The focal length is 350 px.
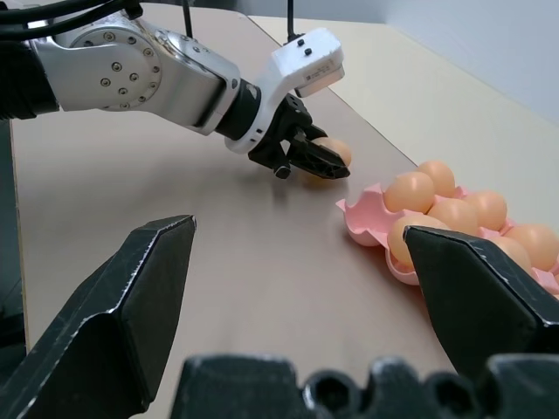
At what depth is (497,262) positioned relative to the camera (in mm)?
69

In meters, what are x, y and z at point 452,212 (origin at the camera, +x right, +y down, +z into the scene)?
(0.136, 0.003, 0.262)

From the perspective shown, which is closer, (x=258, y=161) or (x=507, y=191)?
(x=258, y=161)

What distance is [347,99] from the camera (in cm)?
48.3

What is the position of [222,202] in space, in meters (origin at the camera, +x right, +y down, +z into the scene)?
(-0.044, -0.006, 0.293)

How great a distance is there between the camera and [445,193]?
0.30m

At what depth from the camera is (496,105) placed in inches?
22.97

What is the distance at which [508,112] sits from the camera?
56.9 cm

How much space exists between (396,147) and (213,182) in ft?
0.76

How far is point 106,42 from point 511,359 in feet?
0.75

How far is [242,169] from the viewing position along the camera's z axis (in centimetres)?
32.9

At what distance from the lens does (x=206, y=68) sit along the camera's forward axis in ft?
0.79

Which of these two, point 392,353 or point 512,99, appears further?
point 512,99

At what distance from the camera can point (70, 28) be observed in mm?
184

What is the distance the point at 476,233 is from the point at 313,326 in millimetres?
148

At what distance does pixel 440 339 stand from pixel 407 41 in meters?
0.84

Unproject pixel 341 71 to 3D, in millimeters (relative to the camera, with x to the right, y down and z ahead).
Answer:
(52, -108, 269)

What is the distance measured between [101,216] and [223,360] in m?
0.24

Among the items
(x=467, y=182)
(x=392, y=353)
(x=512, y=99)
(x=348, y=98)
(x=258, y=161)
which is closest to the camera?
(x=392, y=353)

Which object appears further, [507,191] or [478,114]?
[478,114]

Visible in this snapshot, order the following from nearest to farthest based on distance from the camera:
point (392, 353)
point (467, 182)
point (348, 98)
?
point (392, 353) → point (467, 182) → point (348, 98)

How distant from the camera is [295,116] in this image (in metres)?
0.28

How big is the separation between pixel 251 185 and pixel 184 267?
226 millimetres
